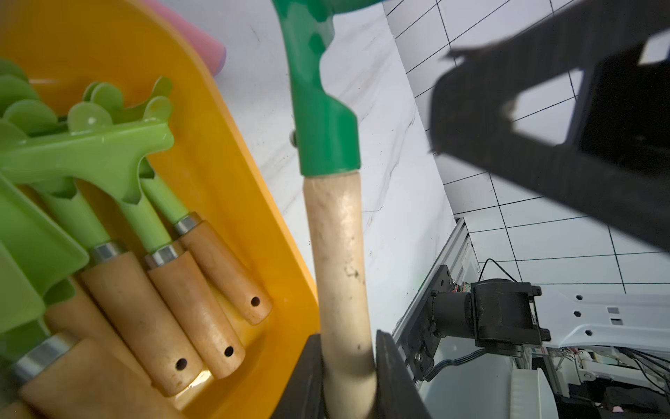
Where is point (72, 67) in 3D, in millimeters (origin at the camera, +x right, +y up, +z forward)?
(-155, 76, 135)

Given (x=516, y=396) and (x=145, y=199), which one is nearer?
(x=145, y=199)

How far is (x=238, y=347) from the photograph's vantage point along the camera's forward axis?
0.512 ft

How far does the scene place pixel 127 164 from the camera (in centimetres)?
12.7

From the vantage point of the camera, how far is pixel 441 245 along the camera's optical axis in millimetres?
506

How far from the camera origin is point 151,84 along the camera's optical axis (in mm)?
142

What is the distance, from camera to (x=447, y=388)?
1.337ft

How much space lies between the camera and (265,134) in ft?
0.760

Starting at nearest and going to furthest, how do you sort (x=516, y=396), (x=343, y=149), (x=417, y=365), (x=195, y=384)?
(x=343, y=149)
(x=195, y=384)
(x=417, y=365)
(x=516, y=396)

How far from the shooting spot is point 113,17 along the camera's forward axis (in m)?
0.118

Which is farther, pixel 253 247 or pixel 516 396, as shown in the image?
pixel 516 396

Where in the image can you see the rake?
[338, 254]

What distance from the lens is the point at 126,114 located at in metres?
0.129

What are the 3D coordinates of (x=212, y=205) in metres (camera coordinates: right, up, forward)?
(-0.094, 0.002, 0.170)

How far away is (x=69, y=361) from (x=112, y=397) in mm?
23

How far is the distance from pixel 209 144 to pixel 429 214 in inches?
17.21

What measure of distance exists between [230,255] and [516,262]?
0.666 m

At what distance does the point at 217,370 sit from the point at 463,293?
0.342m
